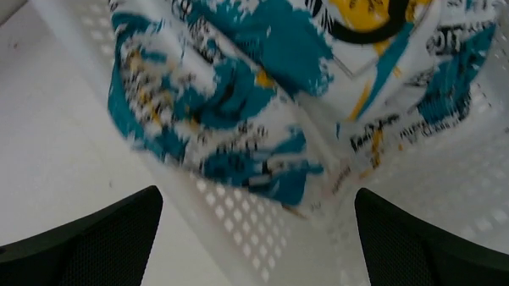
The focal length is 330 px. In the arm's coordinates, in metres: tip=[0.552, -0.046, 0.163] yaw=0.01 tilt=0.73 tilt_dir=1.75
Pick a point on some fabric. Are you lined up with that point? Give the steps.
Fabric: at (275, 68)
Going straight down, the gripper lands at: (268, 177)
Offset right in the picture ≈ 0.005 m
Offset up in the picture ≈ 0.057 m
Picture right, in the arm's axes = (cos(yaw), sin(yaw)) = (cos(0.01), sin(0.01)) = (1.000, 0.010)
Picture up, in the arm's axes = (-sin(yaw), cos(yaw)) = (-0.010, 1.000)
Move = offset right · picture right + offset up · picture up = 0.005 · (1.000, 0.010) + 0.057 · (-0.010, 1.000) = (0.004, 0.057) m
Target = tip + move = (0.552, -0.046) + (0.004, 0.057) = (0.556, 0.011) m
Distance to move = √(0.004² + 0.057²) = 0.057 m
Lined up (within 0.02 m)? 0.057 ≥ 0.02, so no
